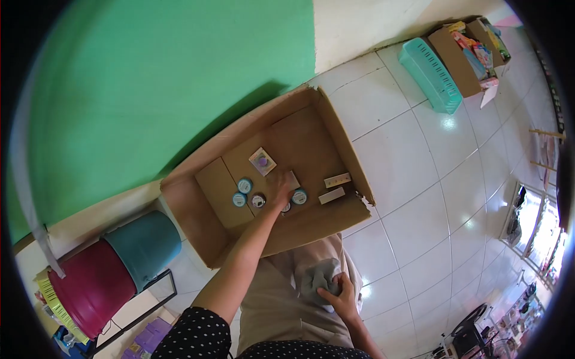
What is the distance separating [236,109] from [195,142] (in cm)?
15.5

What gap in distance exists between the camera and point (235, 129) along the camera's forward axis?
457mm

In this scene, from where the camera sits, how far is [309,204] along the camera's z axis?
2.057ft

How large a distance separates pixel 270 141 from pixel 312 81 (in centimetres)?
25.6

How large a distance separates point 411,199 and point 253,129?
62.0 cm

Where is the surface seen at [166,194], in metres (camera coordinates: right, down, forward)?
(-0.406, 0.029, 0.515)

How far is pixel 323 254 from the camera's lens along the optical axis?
1.662ft

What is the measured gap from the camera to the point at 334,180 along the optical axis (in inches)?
21.52

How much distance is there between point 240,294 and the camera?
0.227 m

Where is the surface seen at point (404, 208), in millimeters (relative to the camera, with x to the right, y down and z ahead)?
(444, 89, 604)

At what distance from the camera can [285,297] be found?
432 mm

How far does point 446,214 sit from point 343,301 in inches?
25.46

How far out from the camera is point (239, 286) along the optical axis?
0.760 feet

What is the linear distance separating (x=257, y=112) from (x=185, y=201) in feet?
1.233

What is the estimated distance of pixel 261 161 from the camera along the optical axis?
1.997ft

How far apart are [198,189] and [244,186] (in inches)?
7.45

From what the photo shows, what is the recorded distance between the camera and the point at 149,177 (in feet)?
1.530

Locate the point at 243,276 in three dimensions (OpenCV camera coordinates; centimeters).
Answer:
(-6.9, 14.0, 25.3)
